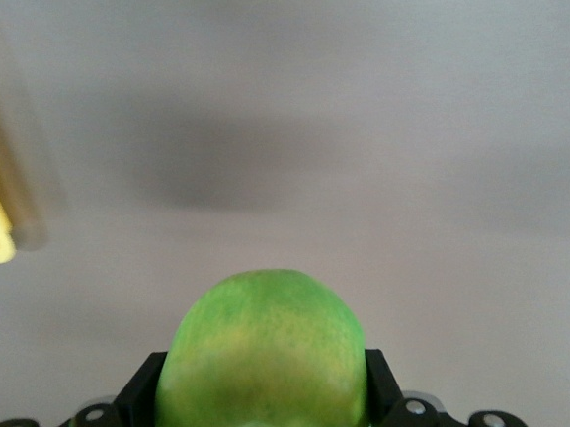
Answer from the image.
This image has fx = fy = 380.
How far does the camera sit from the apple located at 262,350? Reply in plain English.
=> The z-distance from the camera to the apple located at 262,350 is 11.6 cm.
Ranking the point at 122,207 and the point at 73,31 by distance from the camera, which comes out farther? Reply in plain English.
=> When the point at 122,207 and the point at 73,31 are compared by camera distance, the farther is the point at 122,207.
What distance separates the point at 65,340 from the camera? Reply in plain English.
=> The z-distance from the camera to the point at 65,340 is 55.9 cm.
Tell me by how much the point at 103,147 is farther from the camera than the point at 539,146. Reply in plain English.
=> Relative to the point at 539,146, the point at 103,147 is further back by 5.1 cm.
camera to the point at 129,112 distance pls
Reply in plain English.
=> From where the picture was taken, the point at 129,112 is about 33.7 cm away.
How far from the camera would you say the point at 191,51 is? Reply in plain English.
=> In this image, the depth of the point at 191,51 is roughly 30.2 cm.
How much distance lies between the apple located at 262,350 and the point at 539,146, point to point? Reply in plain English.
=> In the real scene, the apple located at 262,350 and the point at 539,146 are separated by 30.8 cm, point to point.
